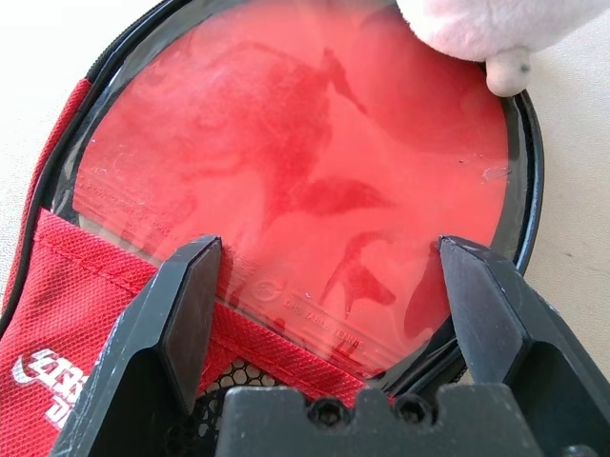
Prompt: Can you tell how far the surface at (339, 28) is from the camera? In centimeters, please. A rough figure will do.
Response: 17 cm.

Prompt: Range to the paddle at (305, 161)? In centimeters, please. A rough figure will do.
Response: 15 cm.

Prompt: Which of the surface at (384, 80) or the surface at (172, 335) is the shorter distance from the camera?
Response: The surface at (172, 335).

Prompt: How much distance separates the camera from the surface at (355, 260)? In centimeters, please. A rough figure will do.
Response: 14 cm.

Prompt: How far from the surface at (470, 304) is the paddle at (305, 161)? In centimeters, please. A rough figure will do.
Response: 8 cm.

